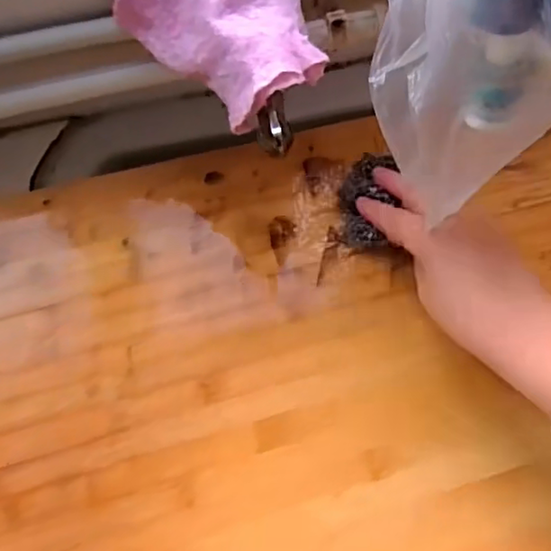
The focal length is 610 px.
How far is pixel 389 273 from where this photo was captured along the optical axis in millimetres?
435

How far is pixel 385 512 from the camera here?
15.50 inches

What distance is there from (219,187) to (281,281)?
0.086m

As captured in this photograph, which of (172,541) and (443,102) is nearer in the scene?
(443,102)

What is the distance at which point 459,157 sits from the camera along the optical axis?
1.006 feet

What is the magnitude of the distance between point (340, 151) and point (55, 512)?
1.011 ft

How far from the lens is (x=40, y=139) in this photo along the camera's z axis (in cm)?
48.6

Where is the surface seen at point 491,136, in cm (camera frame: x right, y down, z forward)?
(11.1, -7.2, 30.1)

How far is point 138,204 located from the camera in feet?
1.456

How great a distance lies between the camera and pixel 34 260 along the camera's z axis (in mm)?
436

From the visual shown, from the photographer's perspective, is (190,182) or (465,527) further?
(190,182)

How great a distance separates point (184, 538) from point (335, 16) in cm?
33.6

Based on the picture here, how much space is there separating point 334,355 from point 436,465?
0.095 meters

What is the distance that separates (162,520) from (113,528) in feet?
0.093

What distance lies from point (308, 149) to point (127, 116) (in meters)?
0.150

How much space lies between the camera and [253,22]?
31.6 cm

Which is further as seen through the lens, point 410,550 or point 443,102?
point 410,550

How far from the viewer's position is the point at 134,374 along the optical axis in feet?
1.346

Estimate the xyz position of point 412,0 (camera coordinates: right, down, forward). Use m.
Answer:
(0.065, -0.130, 0.272)

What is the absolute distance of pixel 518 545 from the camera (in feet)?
1.272

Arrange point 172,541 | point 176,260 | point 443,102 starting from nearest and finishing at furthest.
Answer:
point 443,102 < point 172,541 < point 176,260

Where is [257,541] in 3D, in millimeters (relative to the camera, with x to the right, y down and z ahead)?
(-10, 158, 386)

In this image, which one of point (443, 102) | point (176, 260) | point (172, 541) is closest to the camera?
point (443, 102)
